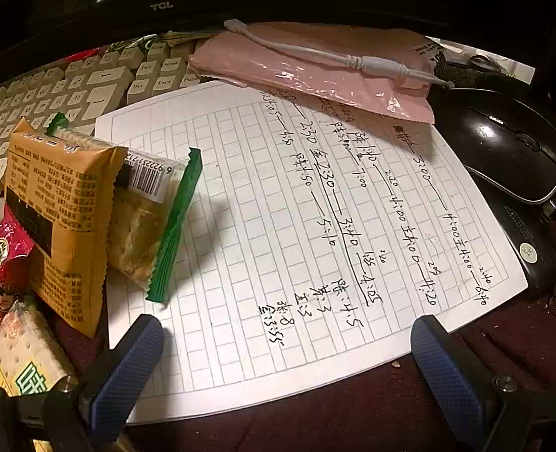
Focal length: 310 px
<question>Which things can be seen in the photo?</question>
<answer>There are a keyboard, a sheet of grid paper, several snack packets, a pink pouch, a white cable, a black mouse and two gripper fingers.</answer>
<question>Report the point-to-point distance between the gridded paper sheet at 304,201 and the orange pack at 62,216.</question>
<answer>9.6 cm</answer>
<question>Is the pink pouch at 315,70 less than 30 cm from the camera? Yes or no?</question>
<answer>Yes</answer>
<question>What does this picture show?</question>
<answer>A gripper reaches over a cluttered desk where a handwritten sheet of grid paper lies among snack packets, a keyboard, a pink pouch and a computer mouse.</answer>
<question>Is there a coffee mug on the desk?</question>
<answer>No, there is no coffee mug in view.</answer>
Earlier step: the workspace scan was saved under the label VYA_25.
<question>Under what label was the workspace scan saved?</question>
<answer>The workspace scan was saved under the label VYA_25.</answer>
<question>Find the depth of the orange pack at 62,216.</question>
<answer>9.3 cm</answer>
